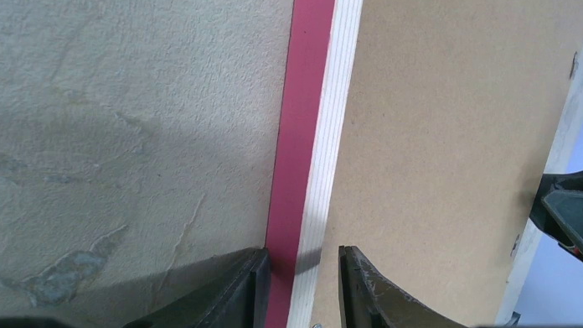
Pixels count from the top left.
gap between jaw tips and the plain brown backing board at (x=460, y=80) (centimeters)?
Approx. 14.4 centimeters.
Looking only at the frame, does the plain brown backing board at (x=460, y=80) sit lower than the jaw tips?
No.
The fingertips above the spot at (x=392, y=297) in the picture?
Yes.
